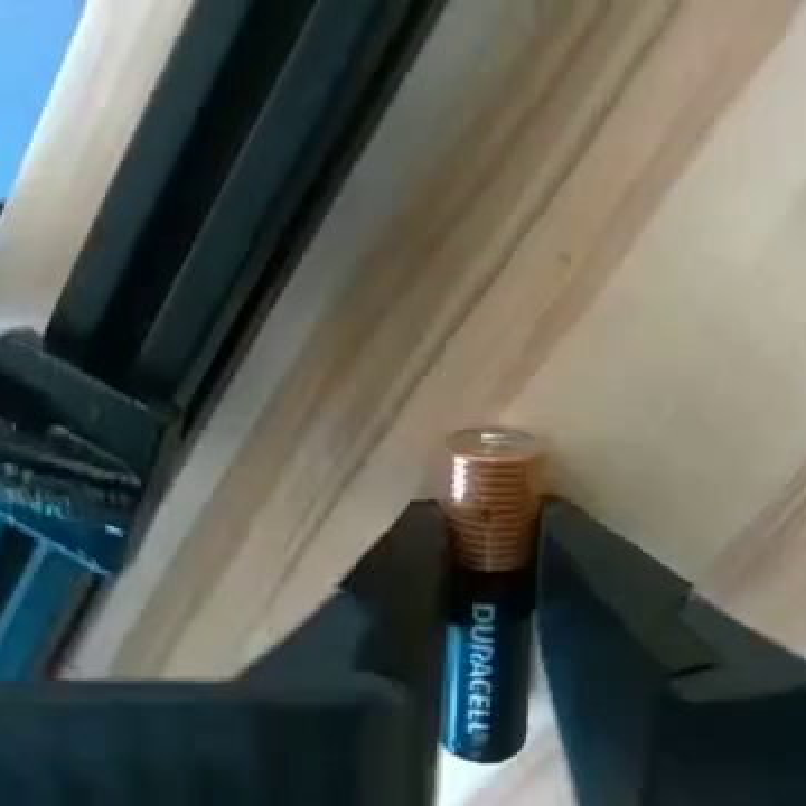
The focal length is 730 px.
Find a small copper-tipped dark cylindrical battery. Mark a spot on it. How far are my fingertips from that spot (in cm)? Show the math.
Where the fingertips would meet: pixel (499, 536), depth ≈ 11.0 cm
Small copper-tipped dark cylindrical battery: pixel (489, 500), depth ≈ 8.9 cm
Ahead = object depth − fingertip depth = 8.9 − 11.0 = -2.1 cm
Right of the fingertips ≈ -0.3 cm
Down from the fingertips ≈ -0.8 cm
Distance = √(ahead² + right² + down²) = √((-2.1)² + (-0.3)² + (-0.8)²) = 2.3 cm
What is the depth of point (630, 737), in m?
0.066
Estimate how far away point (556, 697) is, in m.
0.090
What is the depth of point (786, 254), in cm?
8.6
